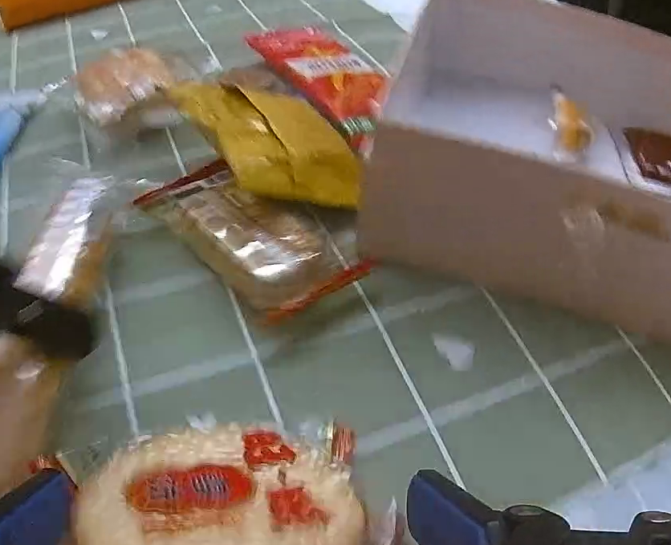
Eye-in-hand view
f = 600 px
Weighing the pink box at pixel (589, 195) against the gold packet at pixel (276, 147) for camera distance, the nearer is the pink box.
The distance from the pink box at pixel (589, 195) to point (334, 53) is 23 centimeters.
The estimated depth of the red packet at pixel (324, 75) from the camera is 36 centimeters.
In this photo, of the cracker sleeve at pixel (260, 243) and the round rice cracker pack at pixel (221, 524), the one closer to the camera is the round rice cracker pack.
